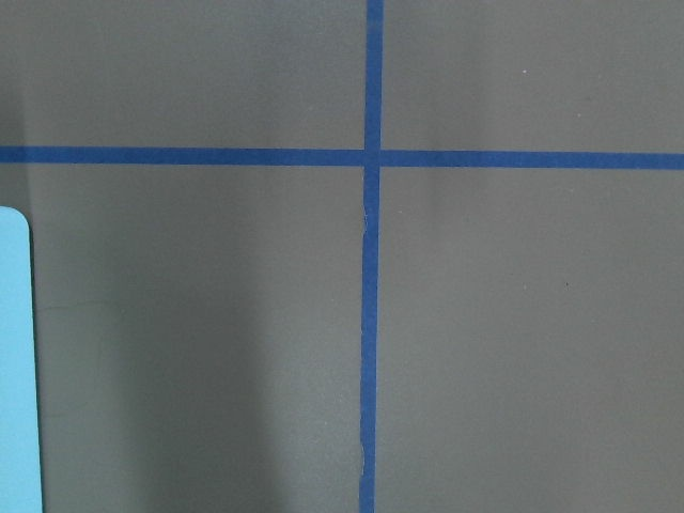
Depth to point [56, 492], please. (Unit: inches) approx. 12.4 inches
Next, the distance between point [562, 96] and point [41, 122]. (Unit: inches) approx. 12.4 inches
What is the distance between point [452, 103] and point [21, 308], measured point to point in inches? approx. 11.2 inches
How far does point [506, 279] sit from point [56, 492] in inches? approx. 12.6 inches
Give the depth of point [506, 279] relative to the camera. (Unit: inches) approx. 12.3 inches
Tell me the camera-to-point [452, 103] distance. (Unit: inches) approx. 11.8 inches
